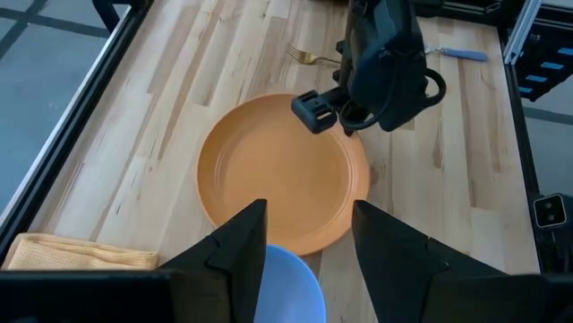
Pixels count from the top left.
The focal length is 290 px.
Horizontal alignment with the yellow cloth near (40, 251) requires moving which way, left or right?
The yellow cloth near (40, 251) is positioned to the gripper's left.
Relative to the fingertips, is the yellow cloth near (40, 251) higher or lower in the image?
In the image, the yellow cloth near (40, 251) appears lower than the fingertips.
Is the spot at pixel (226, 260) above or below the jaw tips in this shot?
The spot at pixel (226, 260) appears below the jaw tips in the shot.
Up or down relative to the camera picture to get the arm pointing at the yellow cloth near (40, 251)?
To aim directly at the yellow cloth near (40, 251), the end effector must shift, in its own camera frame, down.
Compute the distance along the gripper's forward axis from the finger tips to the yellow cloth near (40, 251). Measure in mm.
The forward offset of the yellow cloth near (40, 251) from the gripper's fingertips along the gripper's axis is 209 mm.
